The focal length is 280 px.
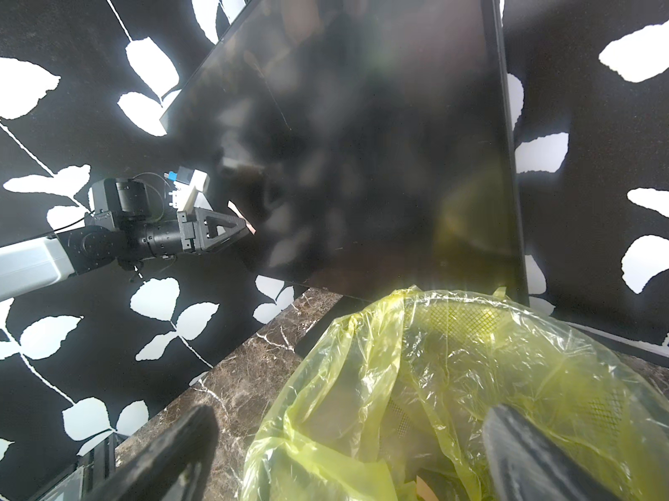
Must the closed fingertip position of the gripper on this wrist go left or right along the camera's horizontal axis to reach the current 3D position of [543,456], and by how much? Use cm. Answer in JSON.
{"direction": "right", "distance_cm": 4.6}

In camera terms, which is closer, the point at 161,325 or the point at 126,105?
the point at 126,105

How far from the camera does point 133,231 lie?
465 mm

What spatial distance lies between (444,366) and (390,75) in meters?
0.24

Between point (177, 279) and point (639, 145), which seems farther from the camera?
point (177, 279)

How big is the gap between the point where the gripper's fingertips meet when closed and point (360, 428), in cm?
17.3

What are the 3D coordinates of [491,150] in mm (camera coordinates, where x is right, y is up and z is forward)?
(120, 71, 210)

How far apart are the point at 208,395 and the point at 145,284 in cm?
26.8

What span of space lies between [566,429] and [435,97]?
0.25 m

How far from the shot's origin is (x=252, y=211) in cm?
55.6

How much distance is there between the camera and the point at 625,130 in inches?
12.55

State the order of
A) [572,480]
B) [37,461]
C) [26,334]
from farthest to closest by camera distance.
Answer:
[37,461] > [26,334] > [572,480]

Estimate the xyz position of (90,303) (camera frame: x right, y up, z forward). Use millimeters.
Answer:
(-487, -100, 584)

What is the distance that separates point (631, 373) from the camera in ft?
0.50

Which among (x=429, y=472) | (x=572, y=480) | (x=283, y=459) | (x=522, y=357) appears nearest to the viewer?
(x=572, y=480)

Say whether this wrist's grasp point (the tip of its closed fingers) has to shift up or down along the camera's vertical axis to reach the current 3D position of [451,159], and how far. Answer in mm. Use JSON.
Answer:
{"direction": "up", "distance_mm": 125}

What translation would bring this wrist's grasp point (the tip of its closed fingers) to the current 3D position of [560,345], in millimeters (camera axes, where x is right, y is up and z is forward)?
(149, -7, 90)

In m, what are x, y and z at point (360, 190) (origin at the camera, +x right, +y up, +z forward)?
(0.031, 0.064, 0.326)

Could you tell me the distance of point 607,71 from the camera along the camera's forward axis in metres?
0.31

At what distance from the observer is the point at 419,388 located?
0.851 ft

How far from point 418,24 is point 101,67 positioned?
621 mm

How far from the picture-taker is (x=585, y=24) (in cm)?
30.5

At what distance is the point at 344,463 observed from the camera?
179 millimetres

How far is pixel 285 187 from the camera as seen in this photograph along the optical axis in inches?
16.82

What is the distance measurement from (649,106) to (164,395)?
97.3cm

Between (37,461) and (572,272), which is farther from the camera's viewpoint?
(37,461)

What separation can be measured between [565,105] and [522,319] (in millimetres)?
305
